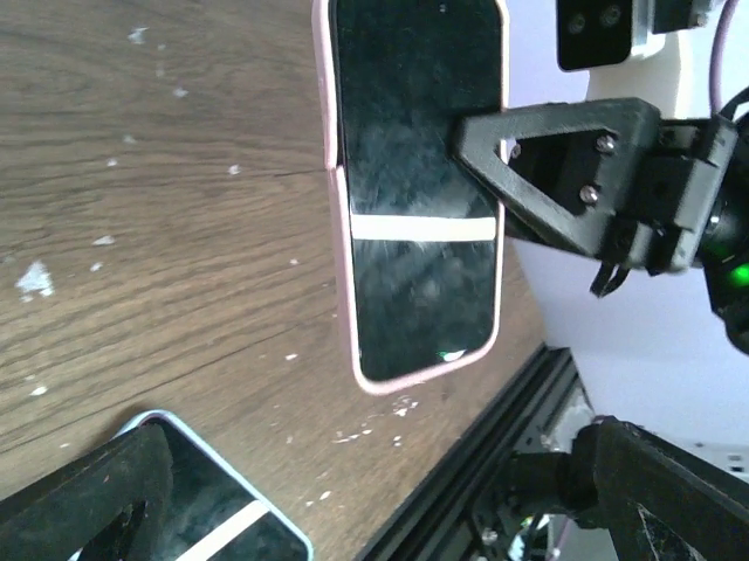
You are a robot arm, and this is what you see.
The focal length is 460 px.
wrist-cam TCP alignment to the pink phone case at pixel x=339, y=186: Left by 1 centimeter; up by 4 centimeters.
tool tip to the pink phone case along axis: 8 centimeters.
